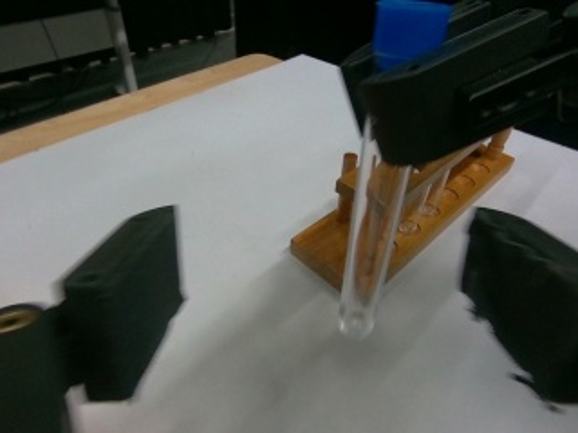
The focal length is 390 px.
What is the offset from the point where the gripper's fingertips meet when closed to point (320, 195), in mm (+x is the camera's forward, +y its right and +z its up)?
(236, 19, 26)

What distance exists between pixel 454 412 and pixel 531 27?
199mm

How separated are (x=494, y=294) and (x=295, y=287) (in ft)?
0.63

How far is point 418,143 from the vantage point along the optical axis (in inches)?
3.57

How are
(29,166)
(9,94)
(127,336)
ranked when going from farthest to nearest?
(9,94) > (29,166) > (127,336)

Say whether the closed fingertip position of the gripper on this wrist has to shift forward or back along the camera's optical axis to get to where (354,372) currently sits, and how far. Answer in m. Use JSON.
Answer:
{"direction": "forward", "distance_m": 0.113}

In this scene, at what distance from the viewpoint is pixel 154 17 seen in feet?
7.14

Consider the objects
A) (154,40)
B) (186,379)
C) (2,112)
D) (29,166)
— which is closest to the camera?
(186,379)

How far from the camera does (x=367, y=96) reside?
0.09 meters

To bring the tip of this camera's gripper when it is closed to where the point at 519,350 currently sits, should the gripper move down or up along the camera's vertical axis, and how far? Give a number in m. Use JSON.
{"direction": "down", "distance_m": 0.019}

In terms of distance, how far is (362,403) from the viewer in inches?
8.43

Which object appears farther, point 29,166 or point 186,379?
point 29,166

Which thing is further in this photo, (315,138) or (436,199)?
(315,138)

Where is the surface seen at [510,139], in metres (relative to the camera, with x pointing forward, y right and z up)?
(0.437, 0.247, 0.086)

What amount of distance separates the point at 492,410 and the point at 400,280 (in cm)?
9.5

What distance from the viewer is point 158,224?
8.8 centimetres

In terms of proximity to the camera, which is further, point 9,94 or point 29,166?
point 9,94

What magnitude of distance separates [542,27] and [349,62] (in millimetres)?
44

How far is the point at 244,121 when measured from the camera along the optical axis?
0.45m

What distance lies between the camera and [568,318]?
0.07 metres

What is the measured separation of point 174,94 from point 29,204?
269 millimetres

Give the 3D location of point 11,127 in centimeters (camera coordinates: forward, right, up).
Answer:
(162.3, -116.3, 37.5)

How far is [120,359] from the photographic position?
7.0cm

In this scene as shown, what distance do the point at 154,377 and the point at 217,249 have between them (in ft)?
0.34

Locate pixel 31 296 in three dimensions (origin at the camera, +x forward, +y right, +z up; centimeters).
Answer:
(25.6, -17.0, -5.3)

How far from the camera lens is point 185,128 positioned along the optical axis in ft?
1.40

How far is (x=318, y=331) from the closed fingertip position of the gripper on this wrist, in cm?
14.8
